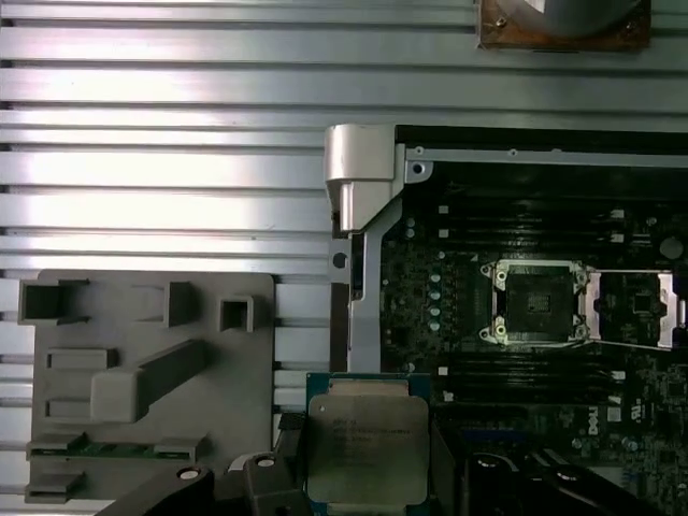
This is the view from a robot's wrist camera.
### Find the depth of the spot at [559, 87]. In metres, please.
About 0.396 m from the camera.

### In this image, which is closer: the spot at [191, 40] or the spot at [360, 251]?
The closer one is the spot at [360, 251].

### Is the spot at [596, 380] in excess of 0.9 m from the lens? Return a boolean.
false

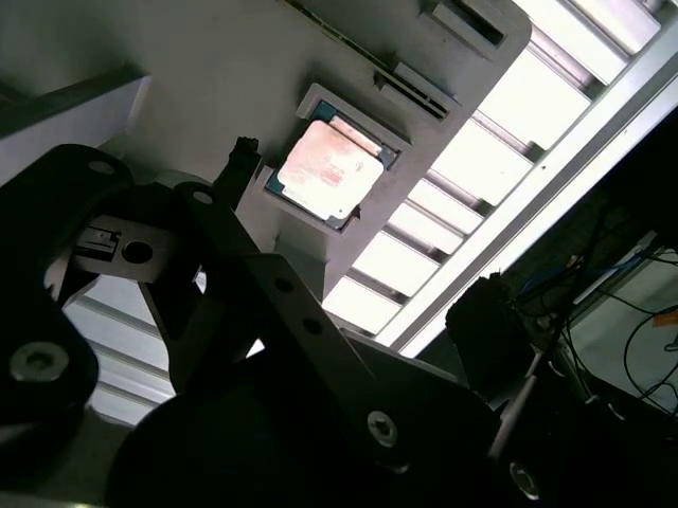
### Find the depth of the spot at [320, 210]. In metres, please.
About 0.221 m from the camera.

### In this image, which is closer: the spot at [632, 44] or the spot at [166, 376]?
The closer one is the spot at [632, 44].

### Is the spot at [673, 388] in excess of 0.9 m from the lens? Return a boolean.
true

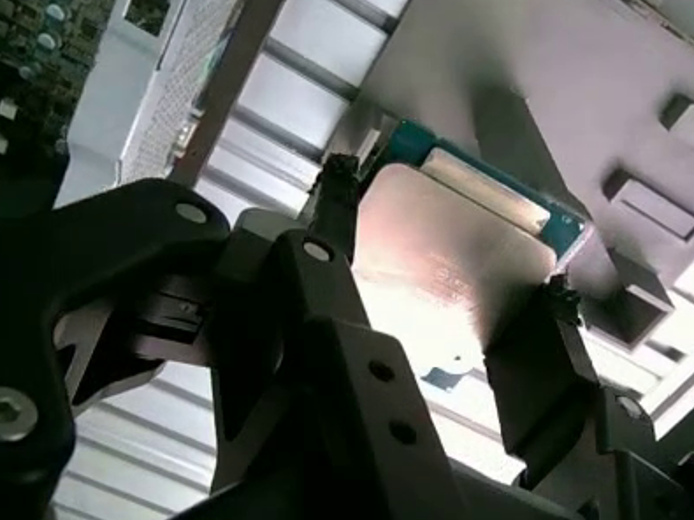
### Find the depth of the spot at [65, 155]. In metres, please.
About 0.372 m from the camera.

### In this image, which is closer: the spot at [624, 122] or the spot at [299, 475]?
The closer one is the spot at [299, 475].

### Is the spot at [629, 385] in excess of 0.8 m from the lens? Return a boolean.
false

